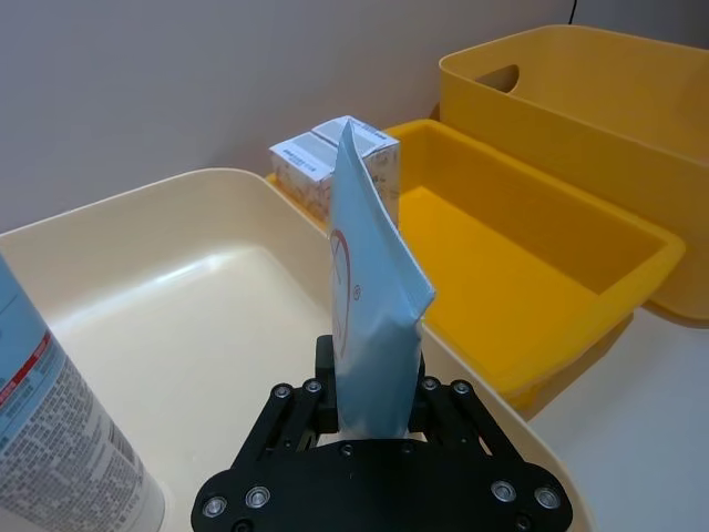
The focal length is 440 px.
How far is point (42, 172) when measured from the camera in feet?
0.929

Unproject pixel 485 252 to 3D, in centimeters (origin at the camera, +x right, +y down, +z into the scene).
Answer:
(11.3, -1.4, 37.1)

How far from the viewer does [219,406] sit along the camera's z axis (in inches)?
10.84

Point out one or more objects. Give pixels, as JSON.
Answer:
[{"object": "light-blue tube", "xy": [371, 300]}]

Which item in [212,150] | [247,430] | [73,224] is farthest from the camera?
[212,150]

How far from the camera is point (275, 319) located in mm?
326

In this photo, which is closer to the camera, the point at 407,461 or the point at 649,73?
the point at 407,461

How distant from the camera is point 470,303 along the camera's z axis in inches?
13.07

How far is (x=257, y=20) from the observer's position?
0.304m

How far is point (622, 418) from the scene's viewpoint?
0.260m

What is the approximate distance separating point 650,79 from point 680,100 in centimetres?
3.5

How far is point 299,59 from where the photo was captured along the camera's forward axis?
33.7 cm

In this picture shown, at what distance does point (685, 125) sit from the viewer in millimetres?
412

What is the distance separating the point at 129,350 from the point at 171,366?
0.038 metres

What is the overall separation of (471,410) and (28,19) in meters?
0.302

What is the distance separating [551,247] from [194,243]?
0.951 ft

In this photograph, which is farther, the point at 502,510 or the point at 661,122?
the point at 661,122

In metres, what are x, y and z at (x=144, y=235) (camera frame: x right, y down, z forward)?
(-0.162, -0.025, 0.338)
